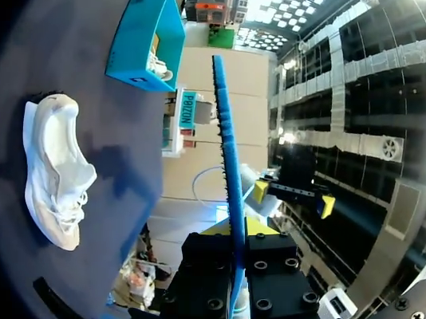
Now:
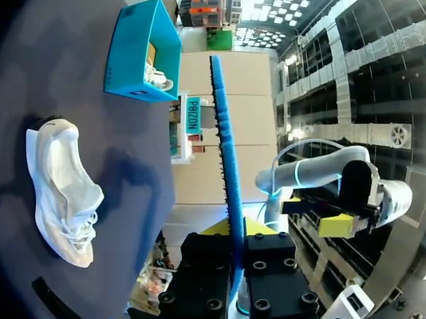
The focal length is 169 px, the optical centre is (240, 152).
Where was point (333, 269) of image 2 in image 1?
[315, 275]
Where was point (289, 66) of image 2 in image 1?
[287, 70]
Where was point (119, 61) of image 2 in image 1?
[123, 45]
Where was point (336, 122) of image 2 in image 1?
[328, 130]
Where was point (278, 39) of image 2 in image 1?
[280, 43]
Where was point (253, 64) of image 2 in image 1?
[252, 64]
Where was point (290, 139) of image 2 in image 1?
[281, 142]
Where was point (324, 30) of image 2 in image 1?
[326, 39]
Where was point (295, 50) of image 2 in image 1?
[295, 55]
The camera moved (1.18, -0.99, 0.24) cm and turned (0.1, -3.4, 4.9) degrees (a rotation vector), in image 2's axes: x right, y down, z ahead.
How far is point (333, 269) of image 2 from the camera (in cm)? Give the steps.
Match in image 1: (315, 275)
Lens distortion: too large to triangulate
Estimated depth ≈ 422.9 cm
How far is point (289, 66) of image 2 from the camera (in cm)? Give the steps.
Match in image 1: (287, 70)
Lens distortion: too large to triangulate
Estimated depth ≈ 724.9 cm
